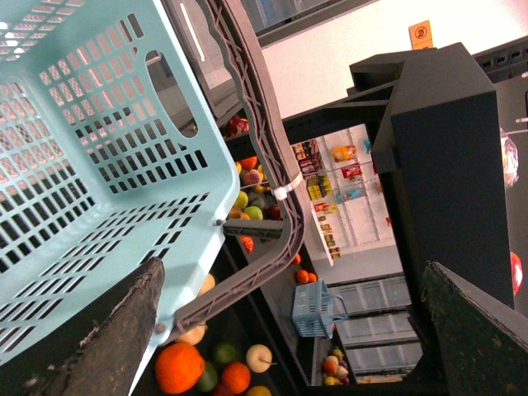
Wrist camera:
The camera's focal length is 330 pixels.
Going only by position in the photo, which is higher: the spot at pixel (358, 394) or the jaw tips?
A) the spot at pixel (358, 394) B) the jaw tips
B
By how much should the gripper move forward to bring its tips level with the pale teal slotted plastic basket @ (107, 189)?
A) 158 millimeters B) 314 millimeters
B
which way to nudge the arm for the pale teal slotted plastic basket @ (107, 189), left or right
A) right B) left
B
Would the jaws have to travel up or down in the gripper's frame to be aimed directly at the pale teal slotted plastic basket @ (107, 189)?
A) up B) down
B
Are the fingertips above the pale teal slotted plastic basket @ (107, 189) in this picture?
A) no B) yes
A
